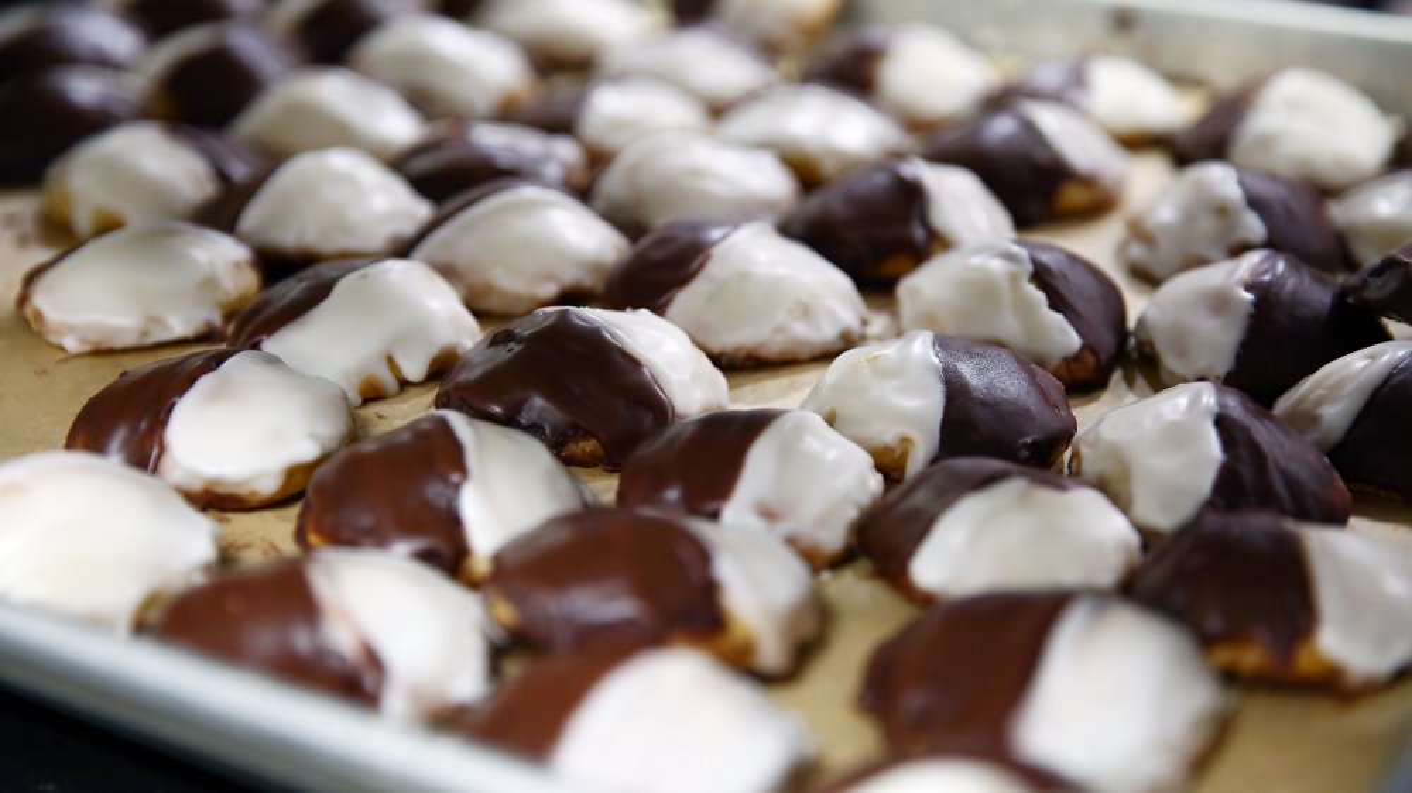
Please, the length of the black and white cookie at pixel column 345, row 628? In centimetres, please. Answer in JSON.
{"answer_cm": 6.3}

